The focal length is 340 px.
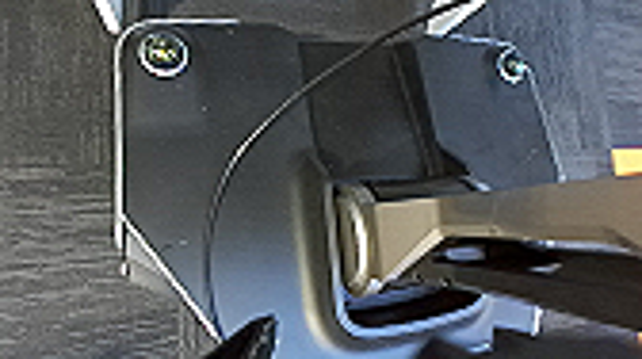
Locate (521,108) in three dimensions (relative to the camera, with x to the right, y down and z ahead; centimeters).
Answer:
(34.7, -13.6, 57.7)

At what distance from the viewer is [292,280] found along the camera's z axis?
0.393m

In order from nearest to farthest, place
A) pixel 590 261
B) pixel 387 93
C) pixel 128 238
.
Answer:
pixel 590 261 → pixel 128 238 → pixel 387 93

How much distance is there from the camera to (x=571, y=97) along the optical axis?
100.0 centimetres

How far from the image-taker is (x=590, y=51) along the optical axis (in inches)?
41.07

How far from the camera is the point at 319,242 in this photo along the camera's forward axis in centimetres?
39.7

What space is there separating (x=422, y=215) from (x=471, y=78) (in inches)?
15.29

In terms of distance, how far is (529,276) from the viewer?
21.8 cm

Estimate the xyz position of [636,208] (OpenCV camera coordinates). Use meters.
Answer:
(0.139, 0.008, 0.148)

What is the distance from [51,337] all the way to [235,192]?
1.575 feet

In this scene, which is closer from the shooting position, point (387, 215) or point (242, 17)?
point (387, 215)

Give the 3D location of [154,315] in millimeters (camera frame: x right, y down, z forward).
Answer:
(-302, 236, 637)

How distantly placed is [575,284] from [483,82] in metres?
0.457

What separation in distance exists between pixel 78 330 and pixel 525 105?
871mm

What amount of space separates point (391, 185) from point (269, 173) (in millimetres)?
147

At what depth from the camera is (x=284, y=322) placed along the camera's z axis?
0.381 metres

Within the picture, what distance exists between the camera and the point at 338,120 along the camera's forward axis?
50.2 cm

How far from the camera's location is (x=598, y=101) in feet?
3.381

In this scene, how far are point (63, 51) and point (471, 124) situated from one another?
2.398ft

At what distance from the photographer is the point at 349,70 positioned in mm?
541

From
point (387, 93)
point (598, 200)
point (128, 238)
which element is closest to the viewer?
point (598, 200)

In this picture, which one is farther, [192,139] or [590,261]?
[192,139]

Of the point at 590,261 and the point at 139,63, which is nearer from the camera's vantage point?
the point at 590,261
